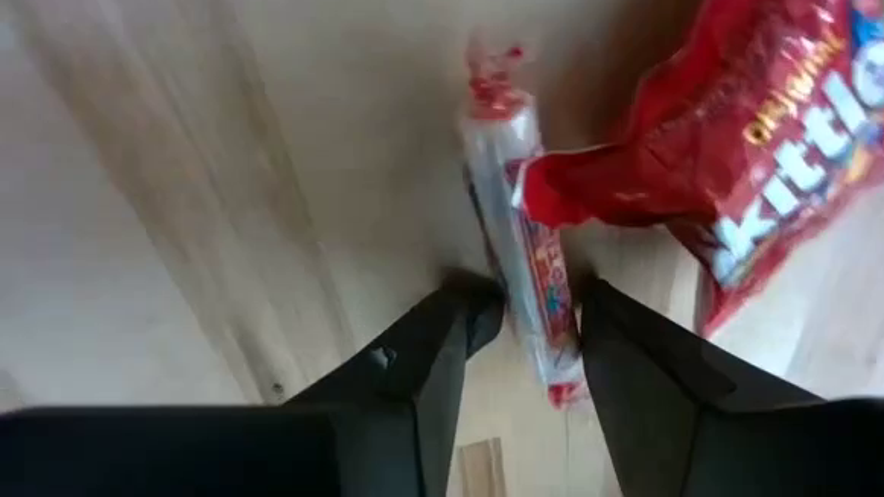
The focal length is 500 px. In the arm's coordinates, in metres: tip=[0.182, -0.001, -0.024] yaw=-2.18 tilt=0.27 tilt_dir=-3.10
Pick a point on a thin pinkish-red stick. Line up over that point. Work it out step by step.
Thin pinkish-red stick: at (525, 256)
Where the gripper would land: (532, 305)
Gap right in the picture ≈ -0.006 m
Gap up in the picture ≈ 0.024 m
Picture right, in the arm's axes = (cos(yaw), sin(yaw)) = (cos(-2.18), sin(-2.18)) = (-0.572, -0.820)
Picture up, in the arm's axes = (-sin(yaw), cos(yaw)) = (0.820, -0.572)
Move = gap right * picture right + gap up * picture up = -0.006 * (-0.572, -0.820) + 0.024 * (0.820, -0.572) = (0.023, -0.009) m
Target = tip + move = (0.182, -0.001) + (0.023, -0.009) = (0.205, -0.010) m
Distance to move = sqrt(0.023^2 + (-0.009)^2) = 0.025 m
Lined up before moving (within 0.02 m)? 0.025 >= 0.02, so no
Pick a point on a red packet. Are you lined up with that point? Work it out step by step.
Red packet: at (761, 149)
Where the gripper would land: (532, 305)
Gap right in the picture ≈ 0.025 m
Gap up in the picture ≈ 0.047 m
Picture right, in the arm's axes = (cos(yaw), sin(yaw)) = (cos(-2.18), sin(-2.18)) = (-0.572, -0.820)
Picture up, in the arm's axes = (-sin(yaw), cos(yaw)) = (0.820, -0.572)
Move = gap right * picture right + gap up * picture up = 0.025 * (-0.572, -0.820) + 0.047 * (0.820, -0.572) = (0.024, -0.047) m
Target = tip + move = (0.182, -0.001) + (0.024, -0.047) = (0.206, -0.048) m
Distance to move = sqrt(0.024^2 + (-0.047)^2) = 0.053 m
Lined up (within 0.02 m)? 0.053 >= 0.02, so no
